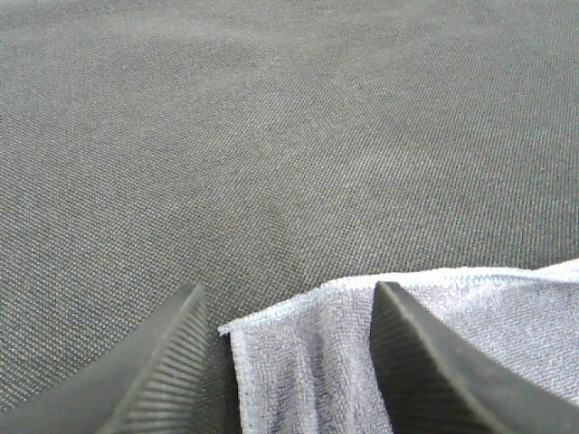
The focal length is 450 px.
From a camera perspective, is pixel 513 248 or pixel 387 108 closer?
pixel 513 248

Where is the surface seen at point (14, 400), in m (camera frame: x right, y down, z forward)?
(-0.100, 0.075, 0.165)

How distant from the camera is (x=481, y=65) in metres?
0.31

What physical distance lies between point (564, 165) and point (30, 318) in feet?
0.90

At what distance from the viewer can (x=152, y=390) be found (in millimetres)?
76

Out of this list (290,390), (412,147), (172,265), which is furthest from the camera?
(412,147)

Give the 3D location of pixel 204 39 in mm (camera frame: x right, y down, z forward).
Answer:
(-60, -114, 325)

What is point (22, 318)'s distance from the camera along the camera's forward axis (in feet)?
0.61

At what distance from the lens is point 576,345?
18.1 cm

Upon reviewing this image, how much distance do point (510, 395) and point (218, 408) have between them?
12.2 cm

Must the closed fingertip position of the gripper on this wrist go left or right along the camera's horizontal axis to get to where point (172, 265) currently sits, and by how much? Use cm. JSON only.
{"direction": "left", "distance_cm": 5.2}

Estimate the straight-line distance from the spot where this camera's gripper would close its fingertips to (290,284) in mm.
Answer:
77

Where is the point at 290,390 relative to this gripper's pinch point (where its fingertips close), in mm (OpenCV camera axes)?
(1, 40, 45)

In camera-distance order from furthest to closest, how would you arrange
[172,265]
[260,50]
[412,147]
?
1. [260,50]
2. [412,147]
3. [172,265]

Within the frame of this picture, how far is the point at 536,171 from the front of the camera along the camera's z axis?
0.24 m

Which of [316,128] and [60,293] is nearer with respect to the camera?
[60,293]

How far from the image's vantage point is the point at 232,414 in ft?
0.54

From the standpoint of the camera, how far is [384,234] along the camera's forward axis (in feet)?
0.71

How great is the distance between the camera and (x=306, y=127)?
10.38 inches

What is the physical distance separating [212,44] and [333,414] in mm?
255

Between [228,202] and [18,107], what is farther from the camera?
[18,107]

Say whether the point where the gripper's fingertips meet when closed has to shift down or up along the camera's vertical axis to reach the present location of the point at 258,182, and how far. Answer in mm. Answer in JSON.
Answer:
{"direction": "up", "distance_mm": 40}

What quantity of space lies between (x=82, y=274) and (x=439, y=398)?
0.17 meters

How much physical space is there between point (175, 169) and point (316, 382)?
0.13m

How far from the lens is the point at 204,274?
0.655 feet

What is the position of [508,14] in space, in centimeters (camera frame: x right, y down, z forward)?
(17.3, -14.4, 35.4)

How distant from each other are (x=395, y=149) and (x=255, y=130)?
3.20 inches
